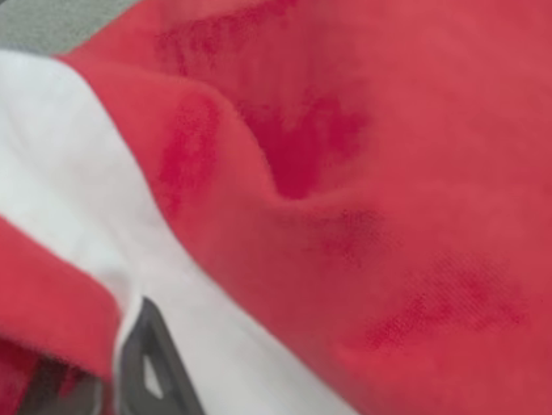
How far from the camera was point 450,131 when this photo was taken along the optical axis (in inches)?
4.77

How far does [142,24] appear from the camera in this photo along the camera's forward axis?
145 mm

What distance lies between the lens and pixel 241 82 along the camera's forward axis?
0.14 m

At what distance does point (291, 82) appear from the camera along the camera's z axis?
13.2 cm

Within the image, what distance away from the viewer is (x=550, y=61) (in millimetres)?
137

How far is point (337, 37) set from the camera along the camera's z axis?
130 mm
